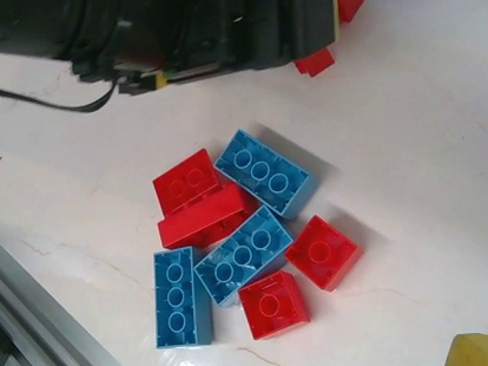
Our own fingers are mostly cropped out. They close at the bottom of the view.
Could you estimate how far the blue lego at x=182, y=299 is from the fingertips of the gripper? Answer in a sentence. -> From the fingertips, the distance to the blue lego at x=182, y=299 comes to 22 cm.
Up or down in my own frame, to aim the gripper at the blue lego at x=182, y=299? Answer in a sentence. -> For pointing at the blue lego at x=182, y=299, the required vertical shift in the end effector's frame is down.
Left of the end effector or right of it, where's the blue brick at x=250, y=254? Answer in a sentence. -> In this image, the blue brick at x=250, y=254 sits on the gripper's right.
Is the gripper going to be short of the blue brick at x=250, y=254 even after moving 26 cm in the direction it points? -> No.
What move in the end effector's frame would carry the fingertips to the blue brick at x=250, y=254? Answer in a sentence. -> In the gripper's own frame, the offset from the fingertips to the blue brick at x=250, y=254 is 2 cm to the right, 10 cm down and 17 cm forward.
